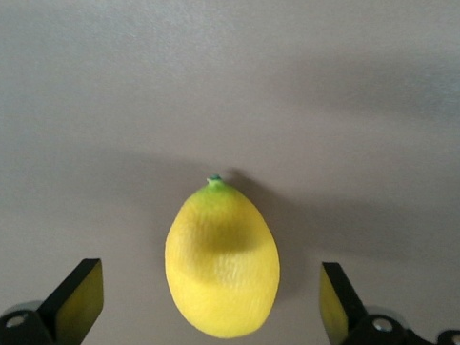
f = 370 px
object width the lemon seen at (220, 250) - 7.1 centimetres
